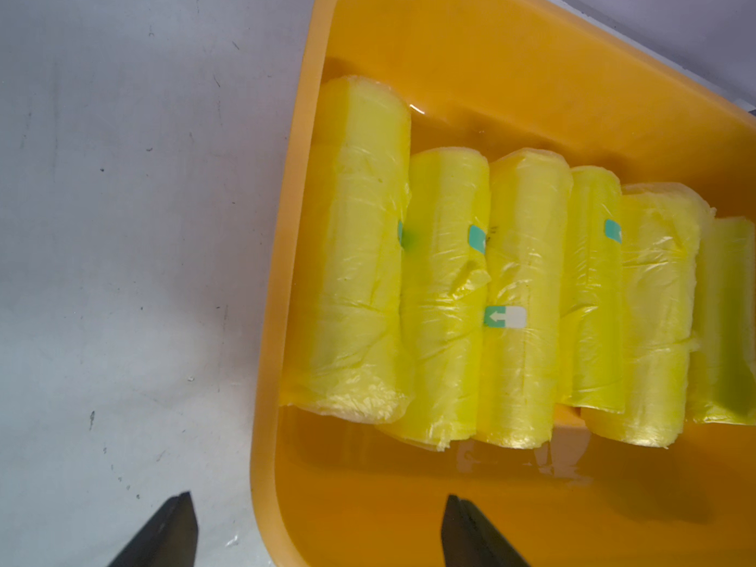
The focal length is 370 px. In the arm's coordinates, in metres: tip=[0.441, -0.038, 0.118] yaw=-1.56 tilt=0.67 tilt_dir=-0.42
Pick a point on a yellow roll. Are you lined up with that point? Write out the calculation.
Yellow roll: at (347, 376)
Going straight down, the gripper lands at: (275, 446)
Error right in the picture: about 0.018 m
Error up in the picture: about 0.034 m
Picture right, in the arm's axes = (cos(yaw), sin(yaw)) = (cos(-1.56), sin(-1.56)) = (0.011, -1.000)
Picture up, in the arm's axes = (-sin(yaw), cos(yaw)) = (1.000, 0.011)
Move = error right * picture right + error up * picture up = 0.018 * (0.011, -1.000) + 0.034 * (1.000, 0.011) = (0.034, -0.018) m
New position = tip + move = (0.441, -0.038) + (0.034, -0.018) = (0.475, -0.056) m
Distance to move = sqrt(0.034^2 + (-0.018)^2) = 0.038 m
Lined up (within 0.02 m)? 0.038 >= 0.02, so no
